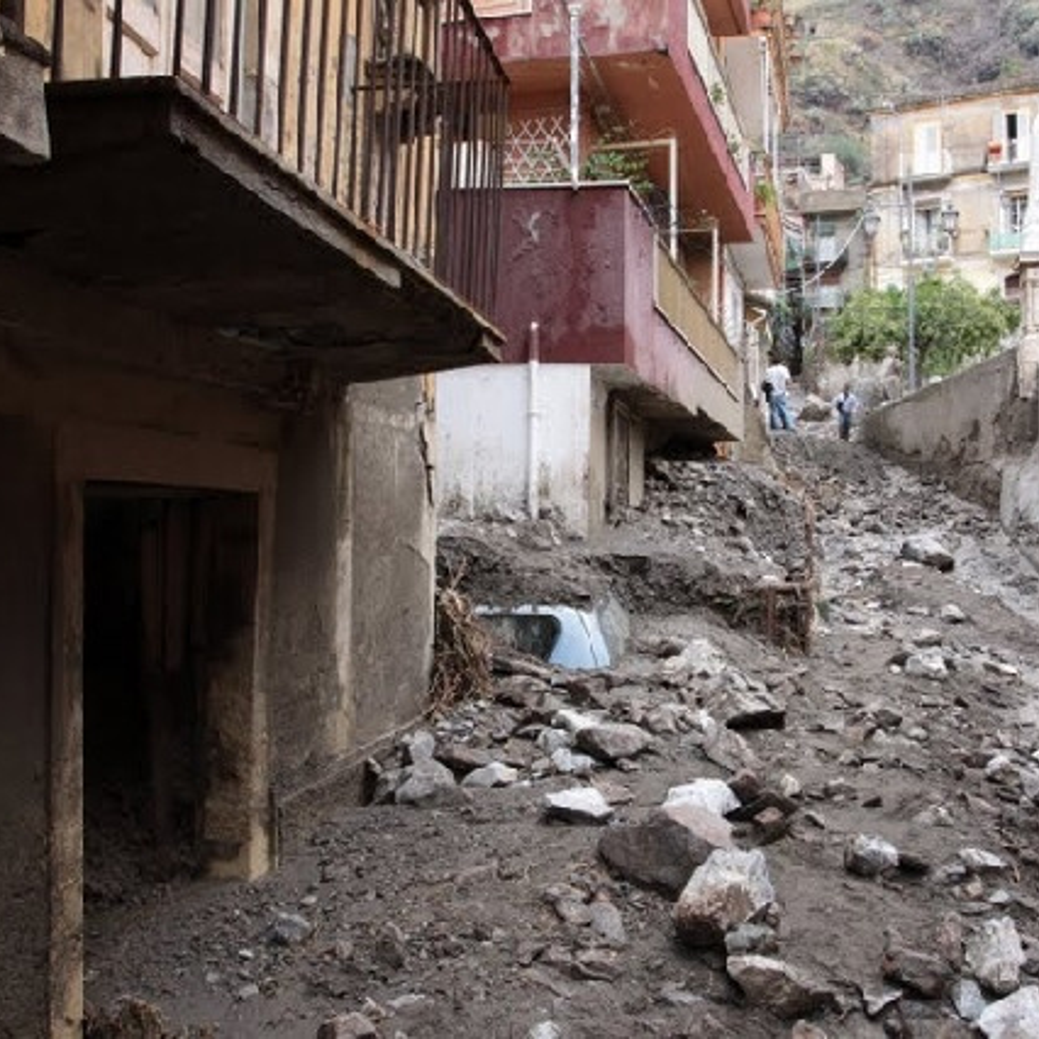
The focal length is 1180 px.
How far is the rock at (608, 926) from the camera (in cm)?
439.8
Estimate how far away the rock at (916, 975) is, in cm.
427.3
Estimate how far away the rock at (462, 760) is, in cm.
603.9
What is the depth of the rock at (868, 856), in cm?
519.5
